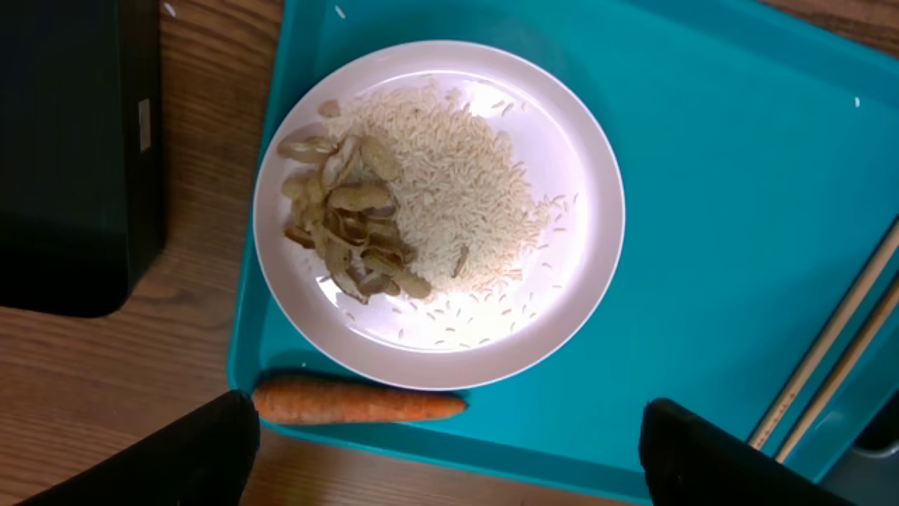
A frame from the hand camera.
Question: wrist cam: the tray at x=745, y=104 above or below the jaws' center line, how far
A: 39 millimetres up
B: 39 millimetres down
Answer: A: 39 millimetres up

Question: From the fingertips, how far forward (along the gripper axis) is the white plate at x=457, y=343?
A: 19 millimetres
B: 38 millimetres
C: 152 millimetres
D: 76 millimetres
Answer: C: 152 millimetres

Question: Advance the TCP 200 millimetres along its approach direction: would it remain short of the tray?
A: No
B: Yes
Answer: A: No

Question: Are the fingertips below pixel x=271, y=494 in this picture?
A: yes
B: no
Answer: B: no

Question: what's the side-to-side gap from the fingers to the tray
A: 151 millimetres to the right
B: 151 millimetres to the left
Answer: A: 151 millimetres to the right

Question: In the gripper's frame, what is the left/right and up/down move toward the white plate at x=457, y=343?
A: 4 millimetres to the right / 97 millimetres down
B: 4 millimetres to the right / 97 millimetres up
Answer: A: 4 millimetres to the right / 97 millimetres down

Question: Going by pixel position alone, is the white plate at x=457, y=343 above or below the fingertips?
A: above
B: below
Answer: A: above

